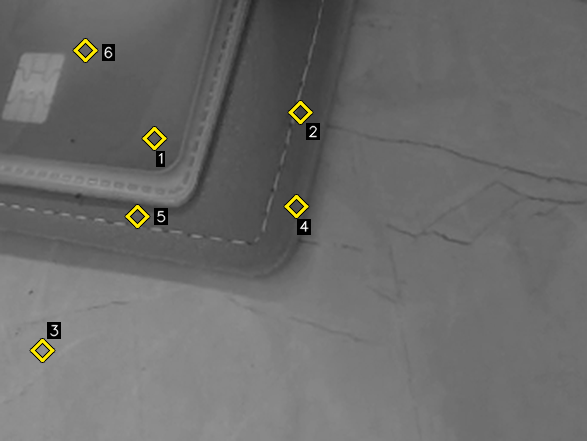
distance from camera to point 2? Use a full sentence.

The camera is separated from point 2 by 8.6 cm.

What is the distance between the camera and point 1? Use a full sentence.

The camera sees point 1 at a depth of 9.2 cm.

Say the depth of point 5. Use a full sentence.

Point 5 is at a depth of 9.0 cm.

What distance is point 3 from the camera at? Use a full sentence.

The range from the camera to point 3 is 9.2 cm.

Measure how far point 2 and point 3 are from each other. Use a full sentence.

The actual distance between point 2 and point 3 is close to 4.8 cm.

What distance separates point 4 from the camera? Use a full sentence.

The camera is separated from point 4 by 8.4 cm.

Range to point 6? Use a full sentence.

Point 6 lies at roughly 10.0 cm from the camera.

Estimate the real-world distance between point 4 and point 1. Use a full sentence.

The actual distance between point 4 and point 1 is close to 2.3 cm.

